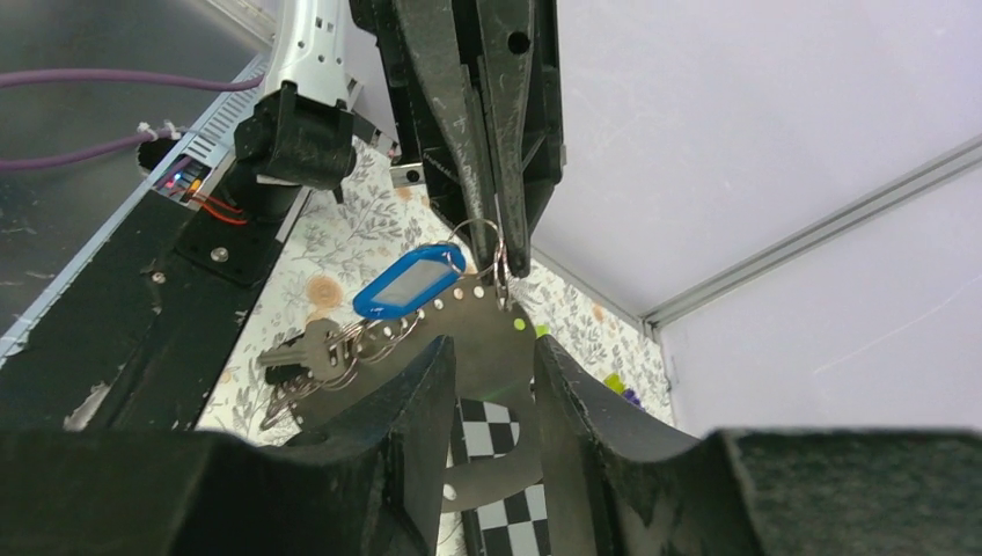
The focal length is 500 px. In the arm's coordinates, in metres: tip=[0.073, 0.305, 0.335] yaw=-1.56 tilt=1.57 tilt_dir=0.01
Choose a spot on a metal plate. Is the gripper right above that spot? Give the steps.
Metal plate: pixel (492, 342)
Where the gripper would land: (186, 544)
Gap right in the image ≈ 0.009 m
Gap up in the image ≈ 0.012 m
Image right, in the arm's axes = (cos(yaw), sin(yaw)) = (cos(-1.56), sin(-1.56)) = (0.011, -1.000)
Image up, in the arm's axes = (-sin(yaw), cos(yaw)) = (1.000, 0.011)
Move = gap right × image right + gap up × image up = 0.009 × (0.011, -1.000) + 0.012 × (1.000, 0.011) = (0.012, -0.009) m
Target = tip + move = (0.073, 0.305) + (0.012, -0.009) = (0.085, 0.296) m
Distance to move = √(0.012² + (-0.009)²) = 0.015 m
Lined up (within 0.02 m)? 0.015 < 0.02, so yes
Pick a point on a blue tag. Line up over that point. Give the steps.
Blue tag: pixel (420, 275)
Where the gripper would land: (186, 544)
Gap right in the image ≈ -0.023 m, ignoring height (the point only appears right of the landing spot because of the viewpoint)
Gap up in the image ≈ 0.021 m
Image right, in the arm's axes = (cos(yaw), sin(yaw)) = (cos(-1.56), sin(-1.56)) = (0.011, -1.000)
Image up, in the arm's axes = (-sin(yaw), cos(yaw)) = (1.000, 0.011)
Move = gap right × image right + gap up × image up = -0.023 × (0.011, -1.000) + 0.021 × (1.000, 0.011) = (0.021, 0.023) m
Target = tip + move = (0.073, 0.305) + (0.021, 0.023) = (0.094, 0.328) m
Distance to move = √(0.021² + 0.023²) = 0.031 m
Lined up before the move (within 0.02 m)? 0.031 ≥ 0.02, so no
